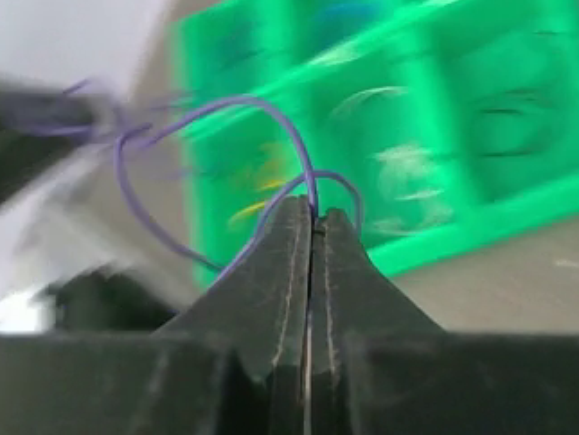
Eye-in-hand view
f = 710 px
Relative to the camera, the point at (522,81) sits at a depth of 55.3 cm.
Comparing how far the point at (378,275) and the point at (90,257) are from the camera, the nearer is the point at (378,275).
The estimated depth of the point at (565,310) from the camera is 50.5 cm.
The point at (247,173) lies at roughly 68.5 cm from the camera.
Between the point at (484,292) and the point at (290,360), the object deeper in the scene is the point at (484,292).
